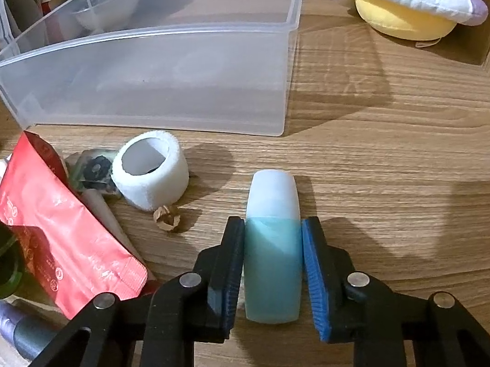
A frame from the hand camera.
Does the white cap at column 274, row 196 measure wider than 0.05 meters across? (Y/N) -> N
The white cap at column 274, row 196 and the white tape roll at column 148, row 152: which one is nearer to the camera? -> The white cap at column 274, row 196 and the white tape roll at column 148, row 152 differ in depth, and the closer of them is the white cap.
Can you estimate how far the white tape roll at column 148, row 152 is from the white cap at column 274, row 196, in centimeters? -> The white cap at column 274, row 196 and the white tape roll at column 148, row 152 sit about 7.4 centimeters from each other.
